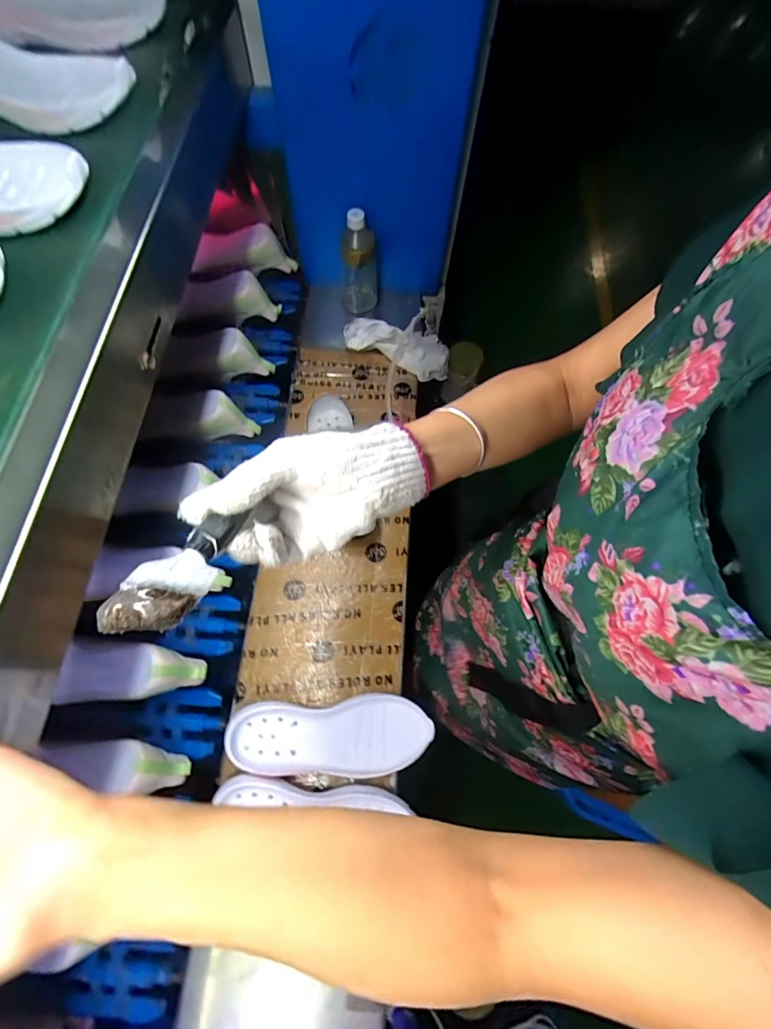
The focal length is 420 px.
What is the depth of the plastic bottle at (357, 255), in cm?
75.9
